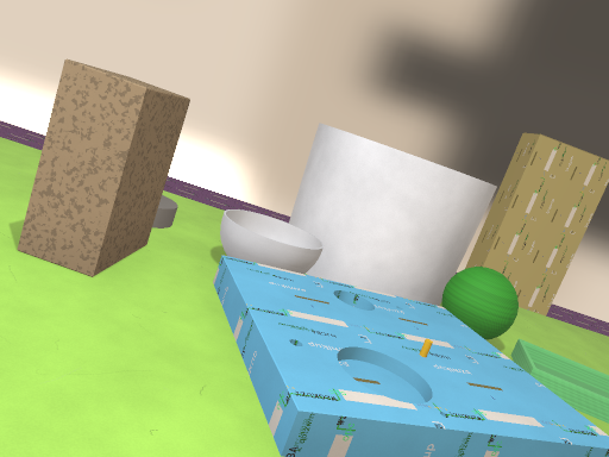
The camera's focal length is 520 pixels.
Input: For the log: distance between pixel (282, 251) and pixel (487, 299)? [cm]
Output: 18.4
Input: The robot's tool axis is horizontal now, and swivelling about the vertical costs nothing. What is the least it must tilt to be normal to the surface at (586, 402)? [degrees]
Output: 0
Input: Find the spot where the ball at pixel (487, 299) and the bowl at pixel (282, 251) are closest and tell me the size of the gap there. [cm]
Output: 12.3
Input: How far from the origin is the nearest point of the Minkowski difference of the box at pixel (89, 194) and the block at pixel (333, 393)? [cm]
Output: 6.3
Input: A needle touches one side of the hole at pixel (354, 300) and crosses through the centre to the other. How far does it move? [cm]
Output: 3.3
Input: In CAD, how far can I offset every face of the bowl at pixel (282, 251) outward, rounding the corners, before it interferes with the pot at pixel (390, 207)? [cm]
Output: 1.5
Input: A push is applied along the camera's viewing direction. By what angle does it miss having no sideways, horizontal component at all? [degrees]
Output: 79
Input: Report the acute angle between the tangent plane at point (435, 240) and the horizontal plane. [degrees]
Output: 87
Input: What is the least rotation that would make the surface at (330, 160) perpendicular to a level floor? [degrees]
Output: 2
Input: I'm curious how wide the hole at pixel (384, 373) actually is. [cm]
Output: 5.4
